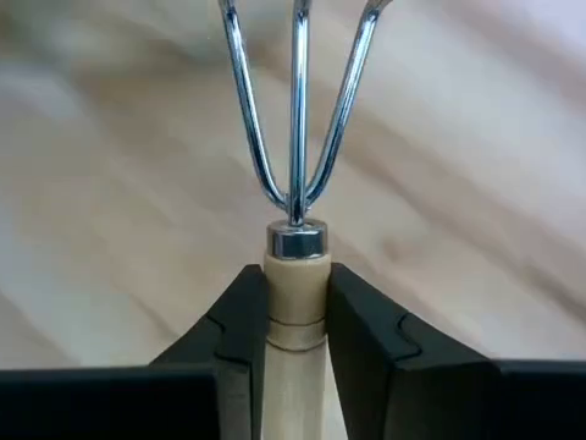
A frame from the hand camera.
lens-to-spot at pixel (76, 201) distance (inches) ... 7.9
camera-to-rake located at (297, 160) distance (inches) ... 4.0
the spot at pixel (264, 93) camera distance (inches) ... 7.7
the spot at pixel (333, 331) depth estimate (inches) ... 3.6
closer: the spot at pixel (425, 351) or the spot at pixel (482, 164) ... spot at pixel (425, 351)
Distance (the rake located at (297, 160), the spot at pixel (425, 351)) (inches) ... 2.2
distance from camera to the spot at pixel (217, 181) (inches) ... 7.7
